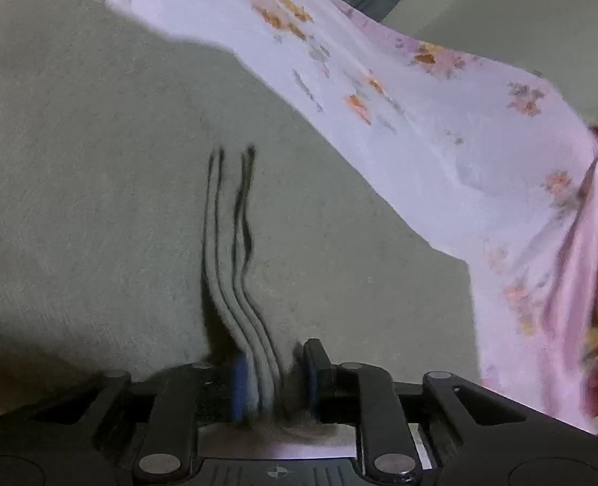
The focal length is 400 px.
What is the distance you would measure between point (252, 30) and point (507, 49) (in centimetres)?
173.3

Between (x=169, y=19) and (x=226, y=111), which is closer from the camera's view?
(x=226, y=111)

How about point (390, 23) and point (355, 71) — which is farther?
point (390, 23)

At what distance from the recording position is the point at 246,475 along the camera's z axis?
5.9 cm

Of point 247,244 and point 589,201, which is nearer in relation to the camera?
point 247,244

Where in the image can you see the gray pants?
(52, 181)

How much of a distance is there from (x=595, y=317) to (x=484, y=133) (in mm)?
485

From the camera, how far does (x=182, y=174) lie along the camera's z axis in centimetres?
16.2

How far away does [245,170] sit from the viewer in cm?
19.2

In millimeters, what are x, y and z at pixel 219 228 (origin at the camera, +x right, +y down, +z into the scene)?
(-32, -6, 162)

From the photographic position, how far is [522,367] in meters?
0.505

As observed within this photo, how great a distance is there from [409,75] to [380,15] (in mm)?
1188

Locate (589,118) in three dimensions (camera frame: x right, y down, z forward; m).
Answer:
(1.142, -0.491, 1.215)

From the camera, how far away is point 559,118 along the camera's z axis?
78.4cm

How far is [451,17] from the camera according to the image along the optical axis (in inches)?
73.65

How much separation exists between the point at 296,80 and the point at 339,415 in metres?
0.361

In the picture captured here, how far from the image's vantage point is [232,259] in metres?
0.159

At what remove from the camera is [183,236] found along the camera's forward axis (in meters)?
0.147
